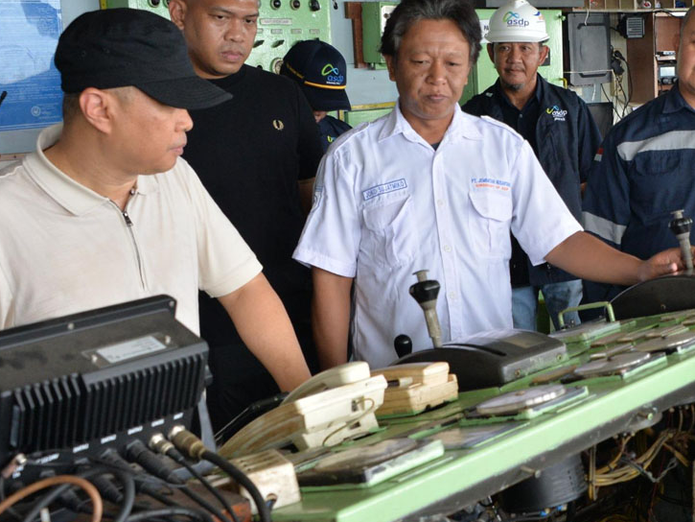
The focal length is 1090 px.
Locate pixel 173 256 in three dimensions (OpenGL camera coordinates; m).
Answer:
(-0.30, 0.01, -1.89)

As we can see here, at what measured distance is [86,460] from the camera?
3.72 ft

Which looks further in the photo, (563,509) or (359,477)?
(563,509)

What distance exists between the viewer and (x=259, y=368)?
8.90ft

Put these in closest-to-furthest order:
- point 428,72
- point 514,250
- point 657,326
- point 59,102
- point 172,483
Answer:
1. point 172,483
2. point 657,326
3. point 428,72
4. point 514,250
5. point 59,102

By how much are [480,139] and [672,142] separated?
0.87 meters

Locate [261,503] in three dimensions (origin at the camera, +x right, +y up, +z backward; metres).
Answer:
(-0.09, -0.25, -1.12)

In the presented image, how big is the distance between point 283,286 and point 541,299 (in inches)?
56.8

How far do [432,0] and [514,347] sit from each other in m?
1.04

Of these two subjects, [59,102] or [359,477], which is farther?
[59,102]

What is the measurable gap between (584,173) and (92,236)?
2.70m

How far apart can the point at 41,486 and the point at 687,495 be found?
1.82 metres

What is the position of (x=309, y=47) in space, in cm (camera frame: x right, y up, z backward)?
(-13, 74, -382)

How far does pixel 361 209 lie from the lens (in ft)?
8.35

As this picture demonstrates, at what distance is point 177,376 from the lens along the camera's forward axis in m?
1.17

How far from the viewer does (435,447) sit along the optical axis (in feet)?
4.20

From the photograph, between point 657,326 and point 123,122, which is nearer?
point 123,122

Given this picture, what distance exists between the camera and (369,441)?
4.66 ft

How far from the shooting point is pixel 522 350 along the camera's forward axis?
5.72 ft

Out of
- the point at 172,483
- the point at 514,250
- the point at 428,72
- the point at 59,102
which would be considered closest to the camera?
the point at 172,483

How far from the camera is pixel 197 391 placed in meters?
1.21

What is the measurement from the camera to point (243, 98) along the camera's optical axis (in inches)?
108

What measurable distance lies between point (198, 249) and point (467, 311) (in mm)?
776
